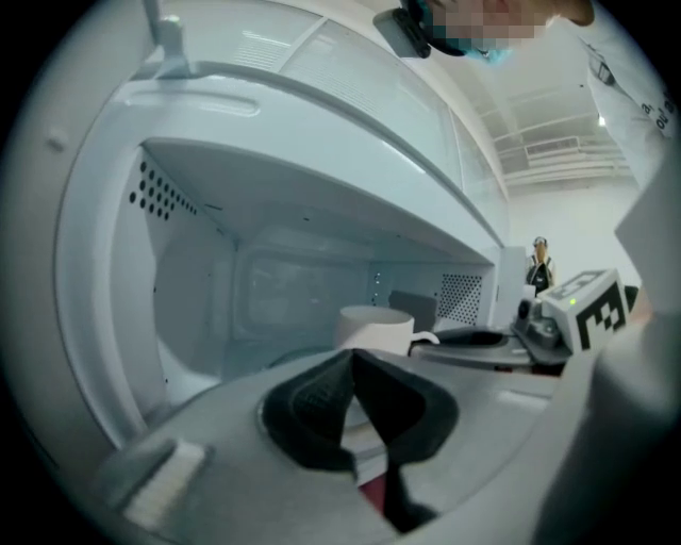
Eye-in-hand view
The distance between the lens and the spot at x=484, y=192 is 1124 millimetres.
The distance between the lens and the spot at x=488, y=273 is 185 millimetres.
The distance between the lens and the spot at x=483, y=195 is 1100 millimetres.
